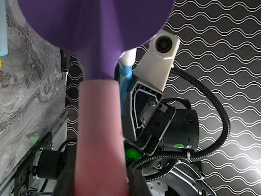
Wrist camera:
* **pixel (118, 148) depth from viewpoint (inches):** 3
* **farther one between pixel (140, 182) and pixel (41, 173):** pixel (41, 173)
* **pixel (171, 48) distance to camera (inches):** 11
